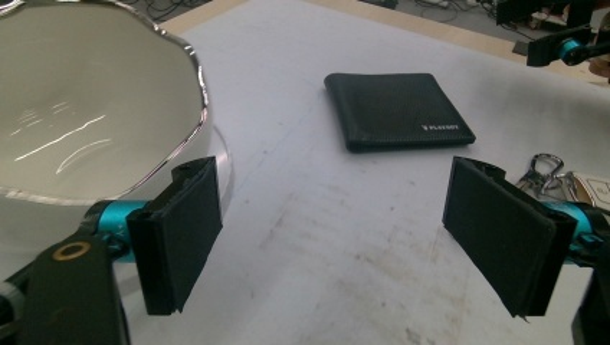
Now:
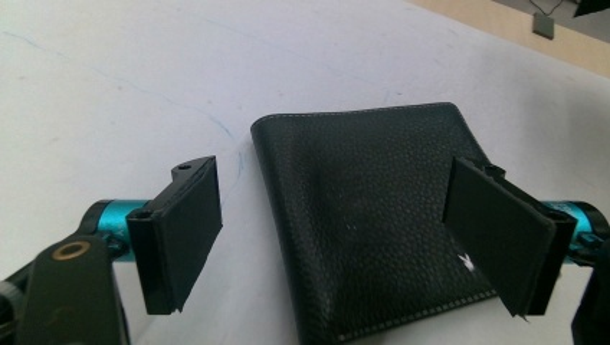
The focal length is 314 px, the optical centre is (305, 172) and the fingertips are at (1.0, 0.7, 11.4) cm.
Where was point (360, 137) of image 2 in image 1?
[380, 87]
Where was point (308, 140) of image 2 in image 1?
[353, 85]
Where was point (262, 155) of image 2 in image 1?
[332, 95]
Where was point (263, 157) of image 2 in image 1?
[333, 95]
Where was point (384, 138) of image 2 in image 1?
[394, 91]
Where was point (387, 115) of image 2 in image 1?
[395, 79]
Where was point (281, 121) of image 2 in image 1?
[340, 77]
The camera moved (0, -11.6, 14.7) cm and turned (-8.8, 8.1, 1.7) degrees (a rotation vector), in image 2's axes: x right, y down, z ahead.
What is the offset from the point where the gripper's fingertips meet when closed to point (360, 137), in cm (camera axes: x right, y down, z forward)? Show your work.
Same point in image 1: (380, 87)
Lens distortion: small
Without the rotation = (380, 87) rotated by (8.8, -8.1, -1.7) degrees = (334, 34)
Shift in y = 34 - 137 = -103 px
Pixels from centre = 34 - 172 = -138 px
Depth = (focal length * move down - pixels from centre * move ahead) / shift = (314 * (-11.6) - (-138) * 14.7) / (-103) = (-3642.4 - (-2028.6)) / (-103) = -1613.8 / (-103) = 15.7 cm
Right of the camera = (x - centre x) * depth / focal length = (360 - 305) * 15.7 / 314 = 2.8 cm
Down from the camera = (y - centre y) * depth / focal length = (137 - 172) * 15.7 / 314 = -1.8 cm
Offset = (right, down, depth) - fingertips = (2.8, -1.8, 15.7) - (1.0, 0.7, 11.4) = (1.8, -2.5, 4.3) cm
Is that point where the fingertips would close? no
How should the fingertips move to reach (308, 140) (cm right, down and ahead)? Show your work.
Same point in image 1: (353, 85)
Lens distortion: small
Without the rotation = (353, 85) rotated by (8.8, -8.1, -1.7) degrees = (306, 31)
Shift in y = 31 - 140 = -109 px
Pixels from centre = 31 - 172 = -141 px
Depth = (focal length * move down - pixels from centre * move ahead) / shift = (314 * (-11.6) - (-141) * 14.7) / (-109) = (-3642.4 - (-2072.7)) / (-109) = -1569.7 / (-109) = 14.4 cm
Right of the camera = (x - centre x) * depth / focal length = (308 - 305) * 14.4 / 314 = 0.1 cm
Down from the camera = (y - centre y) * depth / focal length = (140 - 172) * 14.4 / 314 = -1.5 cm
Offset = (right, down, depth) - fingertips = (0.1, -1.5, 14.4) - (1.0, 0.7, 11.4) = (-0.9, -2.2, 3.0) cm
Is that point where the fingertips would close? no
